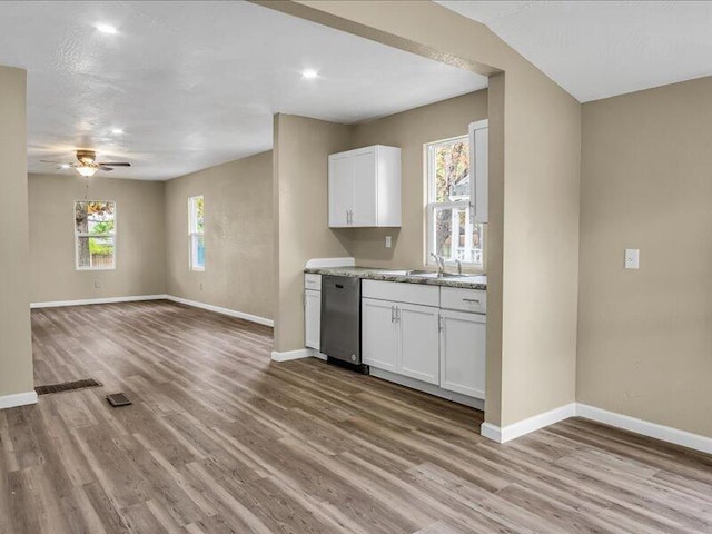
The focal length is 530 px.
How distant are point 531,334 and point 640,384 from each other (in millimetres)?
754

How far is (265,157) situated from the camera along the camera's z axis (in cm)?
748

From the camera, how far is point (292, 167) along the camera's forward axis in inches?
210

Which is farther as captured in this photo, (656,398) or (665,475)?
(656,398)

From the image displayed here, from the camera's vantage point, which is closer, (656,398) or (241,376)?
(656,398)

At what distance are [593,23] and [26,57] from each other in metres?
3.62

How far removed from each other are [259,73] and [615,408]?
136 inches

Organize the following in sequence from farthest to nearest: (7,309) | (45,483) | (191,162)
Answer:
(191,162) → (7,309) → (45,483)

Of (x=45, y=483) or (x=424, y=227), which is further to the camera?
(x=424, y=227)

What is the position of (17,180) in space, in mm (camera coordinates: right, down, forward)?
(-2481, -632, 3893)

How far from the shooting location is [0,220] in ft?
12.6

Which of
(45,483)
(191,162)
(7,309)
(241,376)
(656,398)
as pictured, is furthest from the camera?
(191,162)

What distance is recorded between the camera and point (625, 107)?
3383mm

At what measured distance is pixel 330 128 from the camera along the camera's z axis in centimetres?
563

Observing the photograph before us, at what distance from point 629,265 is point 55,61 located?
4134 mm

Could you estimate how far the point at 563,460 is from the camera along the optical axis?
2.99 metres

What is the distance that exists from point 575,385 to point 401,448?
1.40 m

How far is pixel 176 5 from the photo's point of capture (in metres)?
2.83

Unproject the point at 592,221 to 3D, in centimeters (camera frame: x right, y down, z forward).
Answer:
(159, -30, 357)

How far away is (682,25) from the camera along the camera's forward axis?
2631mm

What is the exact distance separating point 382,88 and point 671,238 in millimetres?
2414

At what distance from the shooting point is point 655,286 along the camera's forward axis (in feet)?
10.7

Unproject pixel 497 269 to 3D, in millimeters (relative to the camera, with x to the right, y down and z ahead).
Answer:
(866, 17, 3244)
